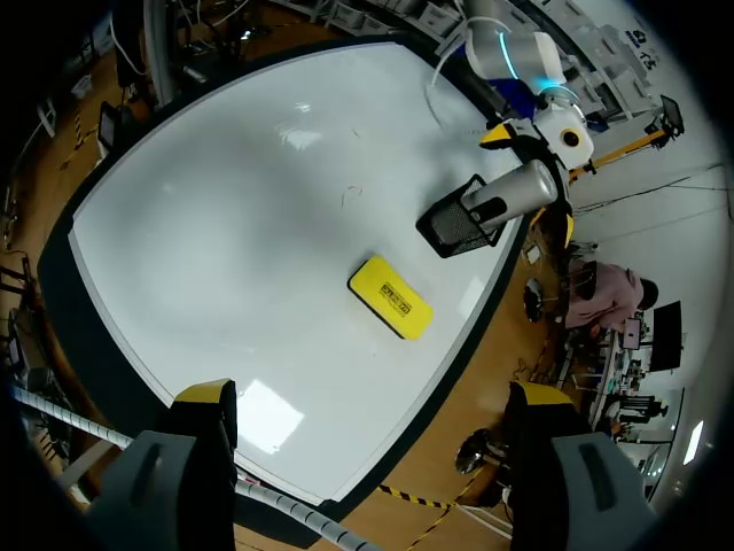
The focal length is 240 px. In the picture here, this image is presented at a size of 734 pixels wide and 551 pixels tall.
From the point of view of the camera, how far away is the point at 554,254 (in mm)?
2041

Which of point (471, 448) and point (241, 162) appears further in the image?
point (471, 448)

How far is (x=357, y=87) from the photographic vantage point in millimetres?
352

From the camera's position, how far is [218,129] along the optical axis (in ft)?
0.806

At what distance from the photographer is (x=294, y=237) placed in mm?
274

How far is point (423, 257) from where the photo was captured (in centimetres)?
34.3

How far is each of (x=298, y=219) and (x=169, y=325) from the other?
20.5 cm

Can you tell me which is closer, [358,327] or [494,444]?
[358,327]

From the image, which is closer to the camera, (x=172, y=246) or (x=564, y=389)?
(x=172, y=246)

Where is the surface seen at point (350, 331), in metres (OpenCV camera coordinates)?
(-0.027, 0.060, 0.285)

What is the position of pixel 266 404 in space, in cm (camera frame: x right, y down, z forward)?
(-12.1, 14.1, 23.1)

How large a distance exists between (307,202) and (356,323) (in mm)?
162

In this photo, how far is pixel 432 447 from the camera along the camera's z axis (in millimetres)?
1167

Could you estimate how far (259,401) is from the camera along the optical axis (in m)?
0.229

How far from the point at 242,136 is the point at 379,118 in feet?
0.759

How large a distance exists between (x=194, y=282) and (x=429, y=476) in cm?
163.1

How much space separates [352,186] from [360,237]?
0.075m

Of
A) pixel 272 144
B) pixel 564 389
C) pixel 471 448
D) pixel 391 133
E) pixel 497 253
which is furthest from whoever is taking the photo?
pixel 564 389

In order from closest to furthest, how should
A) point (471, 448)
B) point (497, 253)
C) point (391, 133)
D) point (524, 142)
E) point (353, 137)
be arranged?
point (524, 142), point (353, 137), point (391, 133), point (497, 253), point (471, 448)

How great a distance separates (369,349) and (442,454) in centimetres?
140.7

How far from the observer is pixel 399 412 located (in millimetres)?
293

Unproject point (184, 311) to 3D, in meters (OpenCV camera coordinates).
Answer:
(-0.212, 0.034, 0.209)

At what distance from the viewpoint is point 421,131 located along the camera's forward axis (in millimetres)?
391
